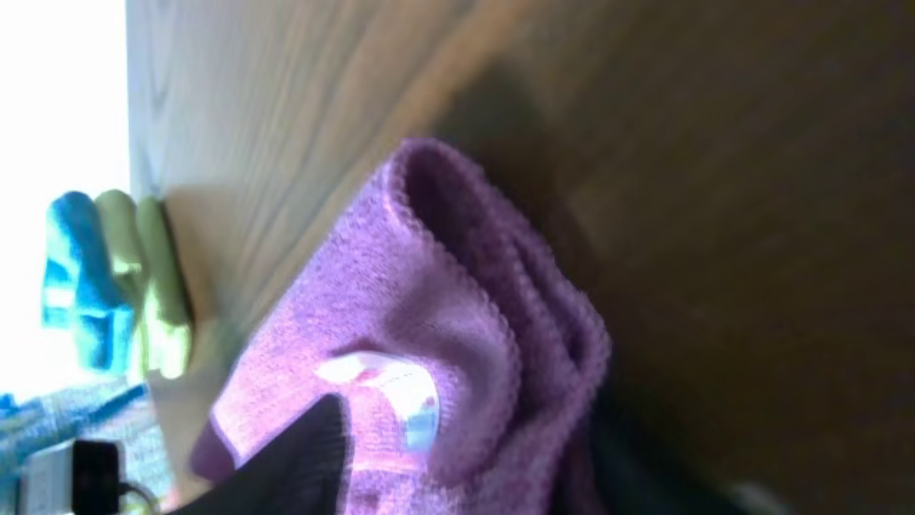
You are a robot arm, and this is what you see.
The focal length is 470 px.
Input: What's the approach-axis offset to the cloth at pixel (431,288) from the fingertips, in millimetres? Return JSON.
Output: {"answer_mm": 12}
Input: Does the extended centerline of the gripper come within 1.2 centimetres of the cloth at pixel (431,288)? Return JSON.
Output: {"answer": false}
